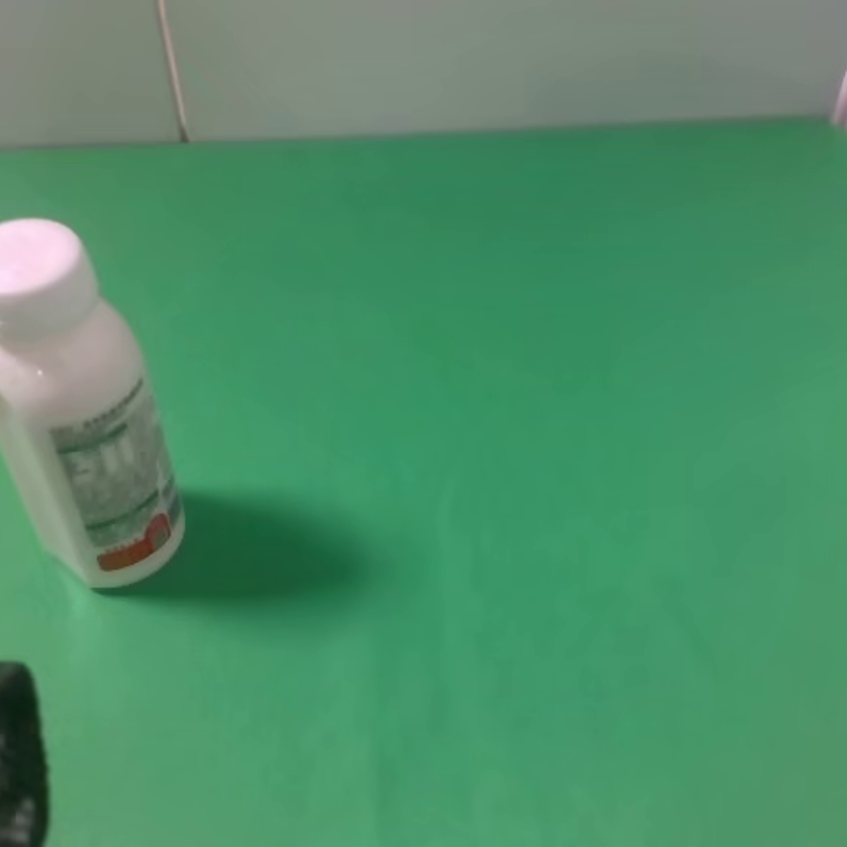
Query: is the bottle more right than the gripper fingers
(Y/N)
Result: N
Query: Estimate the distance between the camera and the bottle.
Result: 352 mm
